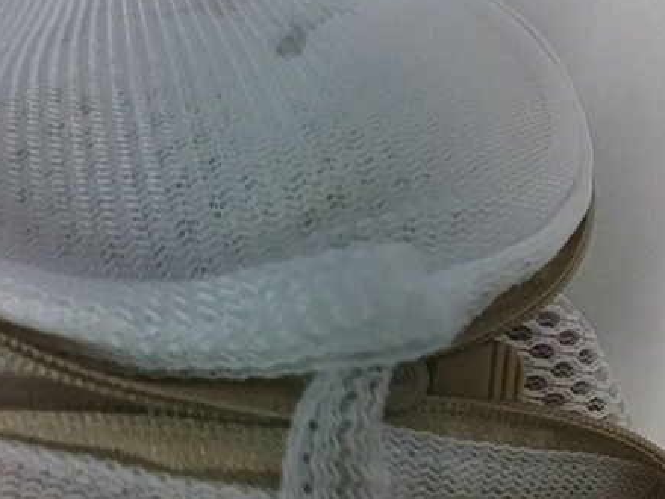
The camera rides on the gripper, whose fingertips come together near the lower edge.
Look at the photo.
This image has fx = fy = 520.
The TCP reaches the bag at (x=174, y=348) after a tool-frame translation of 1.9 cm left, 5.2 cm up and 1.8 cm back.
